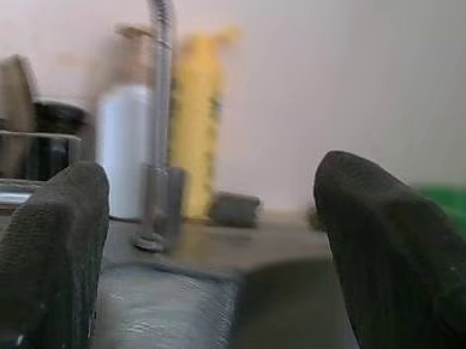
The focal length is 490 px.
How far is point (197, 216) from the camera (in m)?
0.506
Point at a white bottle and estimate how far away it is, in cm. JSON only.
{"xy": [125, 108], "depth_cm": 46.5}
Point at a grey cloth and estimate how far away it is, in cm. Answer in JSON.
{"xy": [165, 320], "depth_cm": 31.3}
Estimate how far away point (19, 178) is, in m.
0.472
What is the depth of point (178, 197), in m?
0.387
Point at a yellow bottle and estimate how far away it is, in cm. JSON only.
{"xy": [197, 94], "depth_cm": 48.5}
